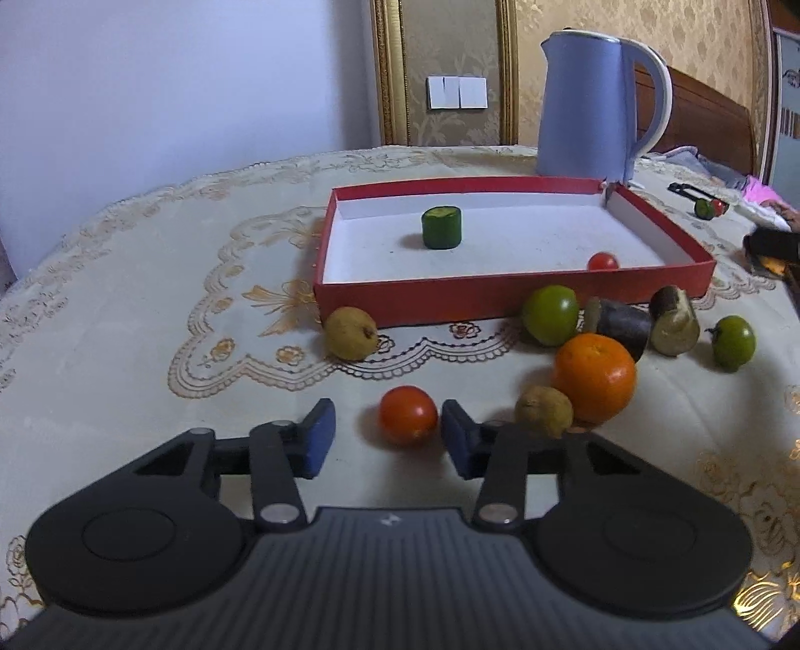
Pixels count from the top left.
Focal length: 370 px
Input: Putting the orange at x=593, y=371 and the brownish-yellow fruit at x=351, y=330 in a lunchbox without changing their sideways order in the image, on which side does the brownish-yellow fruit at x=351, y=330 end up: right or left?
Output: Left
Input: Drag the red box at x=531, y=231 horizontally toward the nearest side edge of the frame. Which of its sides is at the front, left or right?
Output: Right
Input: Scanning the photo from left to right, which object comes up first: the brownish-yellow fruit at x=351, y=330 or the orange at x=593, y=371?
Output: The brownish-yellow fruit
